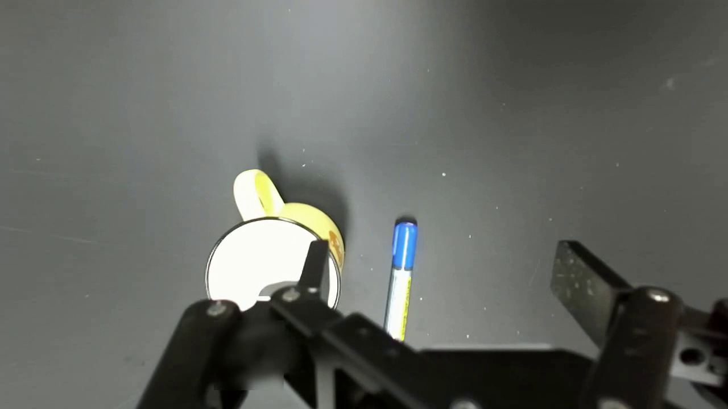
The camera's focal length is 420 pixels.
[request] Let me know whether the spot at pixel 71,141 is farther from the camera than 200 mm. Write 1 for yes and 0 for no.
[reply] 1
[request] the spot at pixel 127,153 further than 200 mm from cam
Write 1 for yes and 0 for no.
[reply] 1
[request] How far off is the spot at pixel 3,20 from whoever took this picture, in millimeters? Roughly is fine.
[reply] 351 mm.
[request] What's the distance to the spot at pixel 426,80 from the camera position, in millimeters? Roughly is fine.
[reply] 347 mm.
